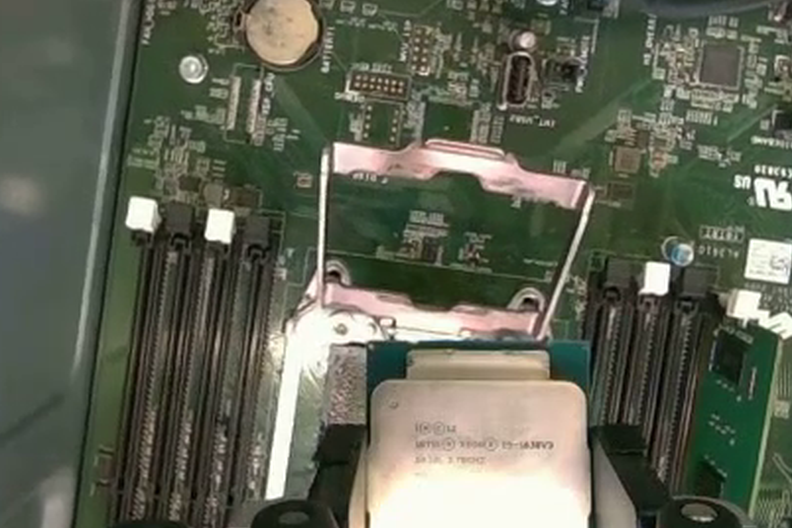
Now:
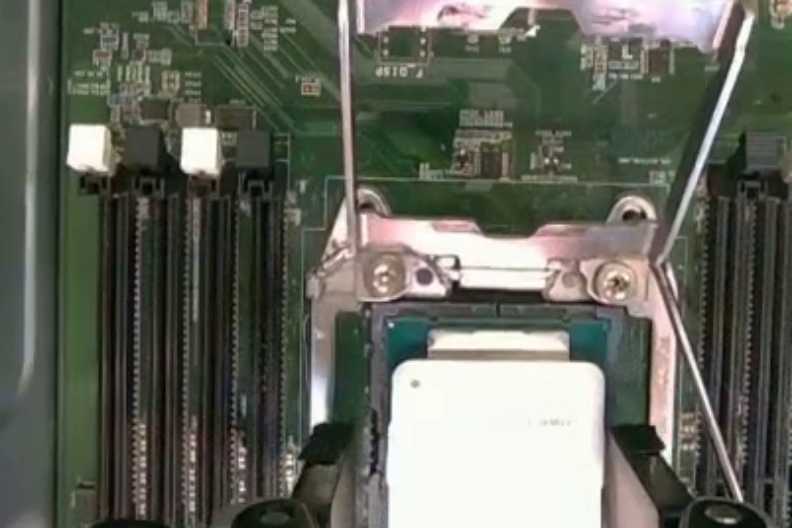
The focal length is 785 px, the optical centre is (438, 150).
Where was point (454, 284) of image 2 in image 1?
[391, 337]
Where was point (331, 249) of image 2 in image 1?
[305, 301]
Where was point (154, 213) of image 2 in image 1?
[180, 262]
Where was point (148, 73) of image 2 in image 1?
[187, 157]
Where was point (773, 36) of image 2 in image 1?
[649, 182]
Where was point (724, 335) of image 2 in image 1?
hidden
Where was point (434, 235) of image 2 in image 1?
[378, 303]
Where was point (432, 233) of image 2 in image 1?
[377, 301]
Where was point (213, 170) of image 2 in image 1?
[227, 240]
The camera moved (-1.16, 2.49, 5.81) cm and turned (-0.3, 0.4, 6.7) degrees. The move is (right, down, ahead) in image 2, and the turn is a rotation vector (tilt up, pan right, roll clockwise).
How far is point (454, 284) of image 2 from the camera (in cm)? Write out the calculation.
Same point in image 1: (391, 337)
Lens distortion: small
With the camera's turn undone = (391, 337) rotated by (0.3, -0.4, -6.7) degrees = (407, 337)
Disparity in y = 337 − 284 = 53 px
Pixels from centre = 337 − 150 = 187 px
Depth = (focal length × move down − pixels from centre × move ahead) / disparity = (785 × 2.49 − 187 × 5.81) / 53 = (1954.65 − 1086.47) / 53 = 868.18 / 53 = 16.4 cm
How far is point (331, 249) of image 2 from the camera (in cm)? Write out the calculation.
Same point in image 1: (305, 301)
Lens distortion: small
With the camera's turn undone = (305, 301) rotated by (0.3, -0.4, -6.7) degrees = (318, 312)
Disparity in y = 312 − 249 = 63 px
Pixels from centre = 312 − 150 = 162 px
Depth = (focal length × move down − pixels from centre × move ahead) / disparity = (785 × 2.49 − 162 × 5.81) / 63 = (1954.65 − 941.22) / 63 = 1013.43 / 63 = 16.1 cm
